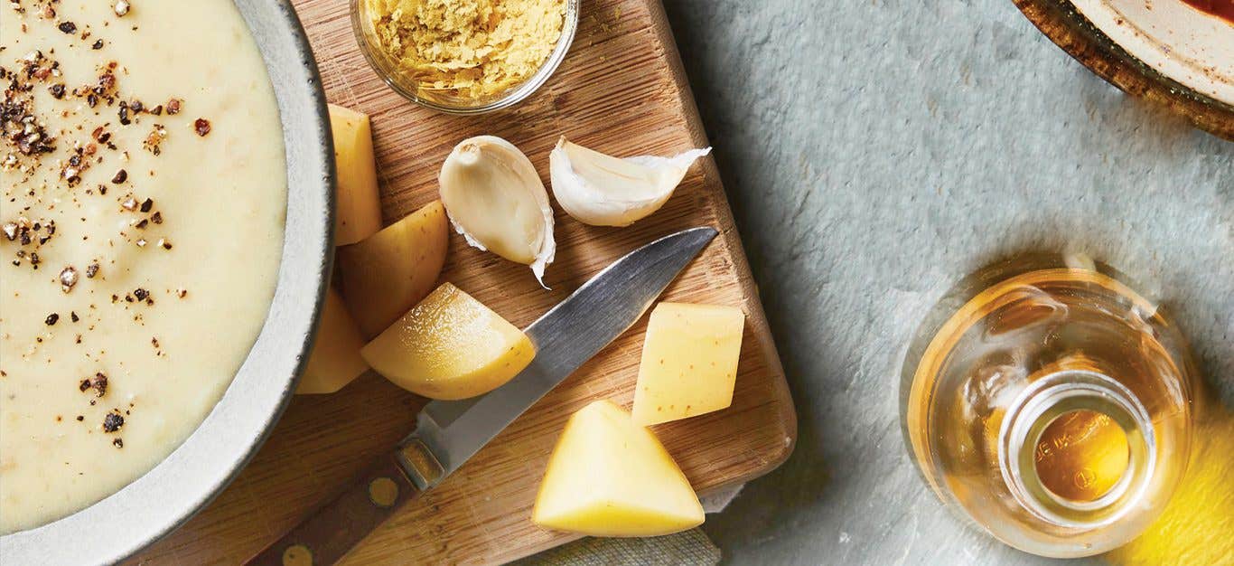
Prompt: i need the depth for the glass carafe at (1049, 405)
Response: The depth is 37 centimetres.

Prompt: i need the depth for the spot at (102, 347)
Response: The depth is 33 centimetres.

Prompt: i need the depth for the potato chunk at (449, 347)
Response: The depth is 36 centimetres.

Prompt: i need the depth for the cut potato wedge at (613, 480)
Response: The depth is 36 centimetres.

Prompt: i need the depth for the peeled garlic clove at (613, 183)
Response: The depth is 36 centimetres.

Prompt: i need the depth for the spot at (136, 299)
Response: The depth is 32 centimetres.

